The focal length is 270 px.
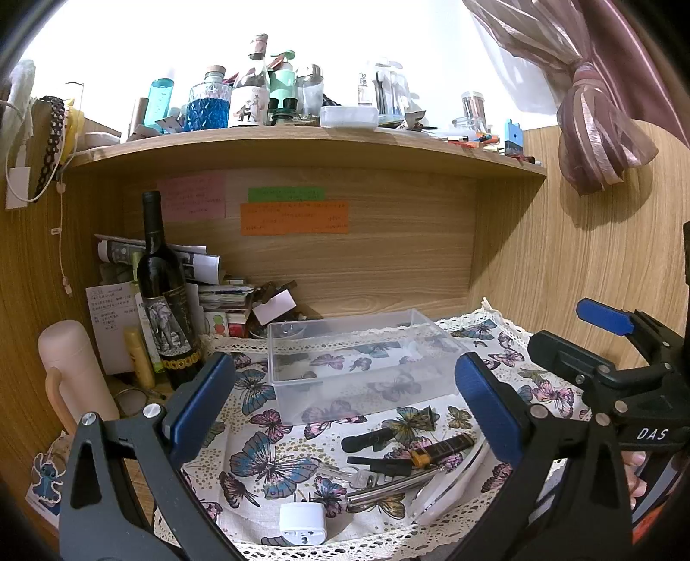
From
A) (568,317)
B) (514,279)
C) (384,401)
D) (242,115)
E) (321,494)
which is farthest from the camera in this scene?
(514,279)

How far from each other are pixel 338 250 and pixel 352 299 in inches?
4.30

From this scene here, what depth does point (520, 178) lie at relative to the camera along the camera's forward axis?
41.3cm

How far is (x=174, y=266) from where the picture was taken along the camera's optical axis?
0.301m

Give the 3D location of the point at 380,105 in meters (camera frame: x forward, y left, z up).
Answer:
(0.424, -0.067, 0.329)

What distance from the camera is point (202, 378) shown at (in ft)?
0.268

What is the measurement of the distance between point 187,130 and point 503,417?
38.2 cm

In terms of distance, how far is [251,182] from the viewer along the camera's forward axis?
1.468 ft

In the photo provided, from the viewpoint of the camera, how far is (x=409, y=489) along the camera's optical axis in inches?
7.59

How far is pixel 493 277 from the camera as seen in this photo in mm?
532

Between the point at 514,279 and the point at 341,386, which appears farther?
the point at 514,279

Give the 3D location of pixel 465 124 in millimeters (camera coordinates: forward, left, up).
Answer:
(408, -230, 295)

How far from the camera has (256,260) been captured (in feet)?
1.605

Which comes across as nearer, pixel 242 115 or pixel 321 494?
pixel 321 494

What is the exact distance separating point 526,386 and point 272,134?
46.7 centimetres

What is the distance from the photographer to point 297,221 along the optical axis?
490 mm

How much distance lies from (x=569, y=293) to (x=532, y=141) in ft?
0.957

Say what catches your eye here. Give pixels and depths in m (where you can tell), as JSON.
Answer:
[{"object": "pink flask", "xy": [73, 376]}, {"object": "clear plastic box", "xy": [362, 358]}, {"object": "silver metal bar", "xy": [388, 488], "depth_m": 0.190}, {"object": "wine bottle", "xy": [166, 302], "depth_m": 0.282}, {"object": "white power adapter", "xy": [302, 522]}, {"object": "wooden shelf", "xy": [302, 147], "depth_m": 0.300}]
